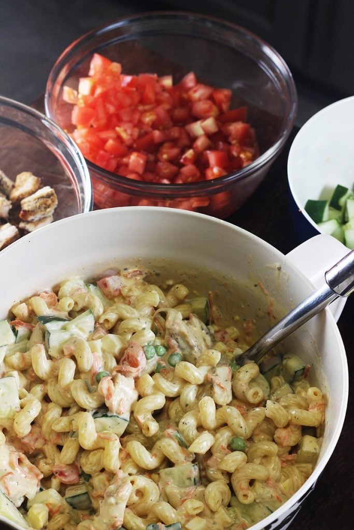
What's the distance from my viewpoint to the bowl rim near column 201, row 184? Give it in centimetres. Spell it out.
seventy-five centimetres
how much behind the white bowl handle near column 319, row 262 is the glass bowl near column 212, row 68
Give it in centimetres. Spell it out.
twenty-five centimetres
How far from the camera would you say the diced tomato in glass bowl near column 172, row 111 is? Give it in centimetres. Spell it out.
eighty-six centimetres
